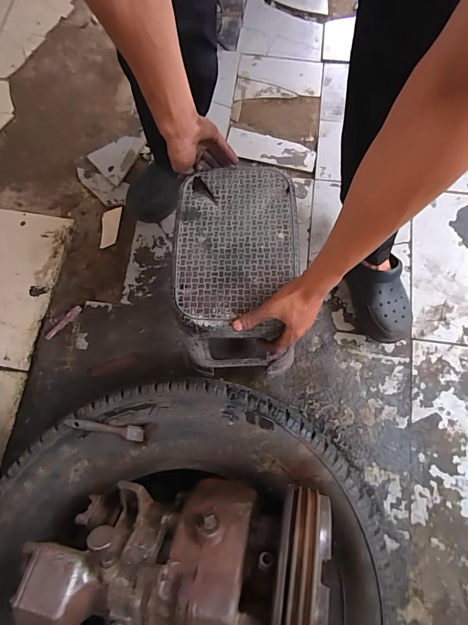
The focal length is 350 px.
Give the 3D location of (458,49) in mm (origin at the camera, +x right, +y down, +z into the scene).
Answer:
(140, -164, 220)

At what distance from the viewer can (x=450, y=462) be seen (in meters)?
0.75

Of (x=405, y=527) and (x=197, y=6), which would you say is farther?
(x=405, y=527)

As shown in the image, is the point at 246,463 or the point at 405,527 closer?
the point at 246,463

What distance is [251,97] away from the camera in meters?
1.01

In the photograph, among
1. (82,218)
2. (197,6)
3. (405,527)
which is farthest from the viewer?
(82,218)

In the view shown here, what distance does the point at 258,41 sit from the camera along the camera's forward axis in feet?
3.46

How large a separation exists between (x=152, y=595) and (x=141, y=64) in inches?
25.06

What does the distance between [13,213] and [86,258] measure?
237 millimetres

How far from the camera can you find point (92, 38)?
1.07m

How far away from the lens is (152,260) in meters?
0.88

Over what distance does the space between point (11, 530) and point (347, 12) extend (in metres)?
1.53

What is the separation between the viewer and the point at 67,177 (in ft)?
3.11

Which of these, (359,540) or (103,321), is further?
(103,321)

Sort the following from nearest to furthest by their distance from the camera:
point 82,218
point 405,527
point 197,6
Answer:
point 197,6 < point 405,527 < point 82,218

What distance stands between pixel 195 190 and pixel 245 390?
36.3 cm

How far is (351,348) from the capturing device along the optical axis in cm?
82.2

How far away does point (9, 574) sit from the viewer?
564 millimetres

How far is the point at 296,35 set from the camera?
3.495 ft

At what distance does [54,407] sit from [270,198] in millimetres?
632

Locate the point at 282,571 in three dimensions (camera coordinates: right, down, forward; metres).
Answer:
(0.058, 0.308, 0.421)

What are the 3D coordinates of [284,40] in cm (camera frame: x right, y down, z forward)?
(15.0, -81.3, 105.6)

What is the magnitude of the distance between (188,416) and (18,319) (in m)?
0.53
